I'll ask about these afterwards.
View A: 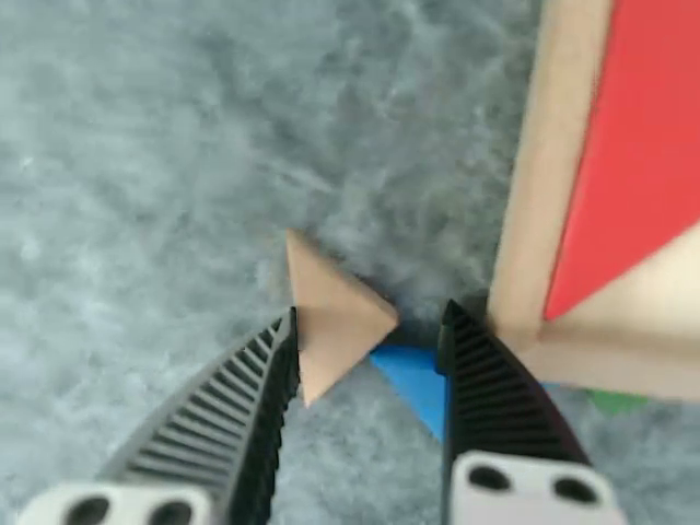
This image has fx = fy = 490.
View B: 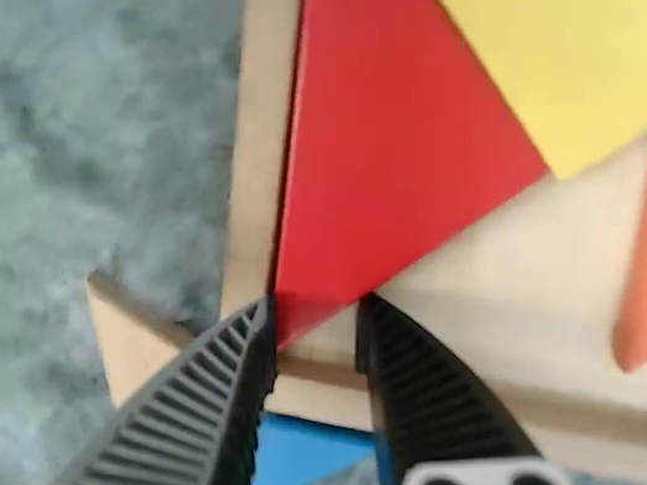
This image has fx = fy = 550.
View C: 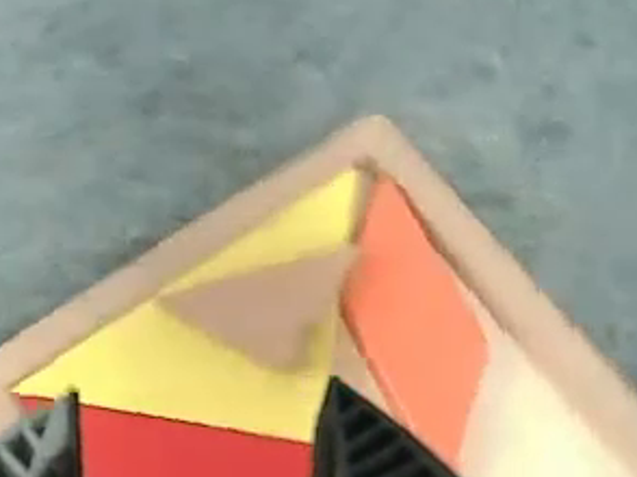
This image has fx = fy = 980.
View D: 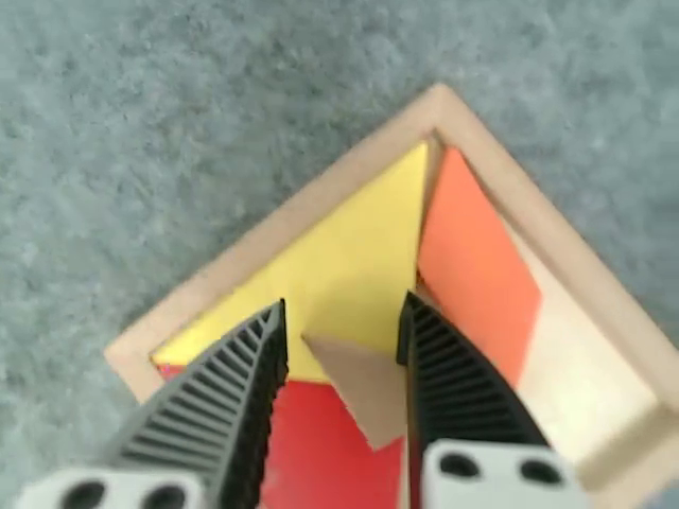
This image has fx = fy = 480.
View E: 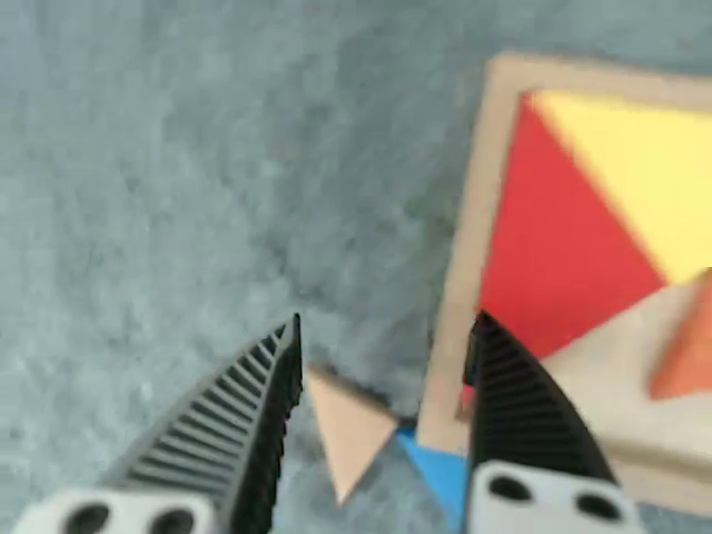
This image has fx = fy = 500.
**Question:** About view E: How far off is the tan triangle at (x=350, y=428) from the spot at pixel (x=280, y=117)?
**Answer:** About 10.3 cm apart.

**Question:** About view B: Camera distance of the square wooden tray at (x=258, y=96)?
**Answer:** Close to 10.7 cm.

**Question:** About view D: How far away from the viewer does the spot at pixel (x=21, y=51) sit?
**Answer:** 14.6 cm or so.

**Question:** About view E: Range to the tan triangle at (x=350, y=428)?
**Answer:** Looks like 15.9 cm.

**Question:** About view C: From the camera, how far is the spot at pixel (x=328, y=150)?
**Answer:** 24.4 cm from the camera.

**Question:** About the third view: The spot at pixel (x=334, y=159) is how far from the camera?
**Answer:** Depth: 24.3 cm.

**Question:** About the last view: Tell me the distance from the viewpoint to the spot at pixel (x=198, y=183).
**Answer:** It's roughly 16.8 cm from the lens.

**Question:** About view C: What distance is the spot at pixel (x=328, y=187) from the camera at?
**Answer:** About 24.0 cm from the camera.

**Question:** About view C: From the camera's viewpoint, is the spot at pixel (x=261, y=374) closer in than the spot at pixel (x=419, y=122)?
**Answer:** yes

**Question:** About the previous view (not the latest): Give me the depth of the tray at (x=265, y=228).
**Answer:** Looks like 13.4 cm.

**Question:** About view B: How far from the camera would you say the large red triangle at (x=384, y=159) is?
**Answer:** 10.8 cm, roughly.

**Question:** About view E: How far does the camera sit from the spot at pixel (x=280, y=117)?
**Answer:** About 16.4 cm.

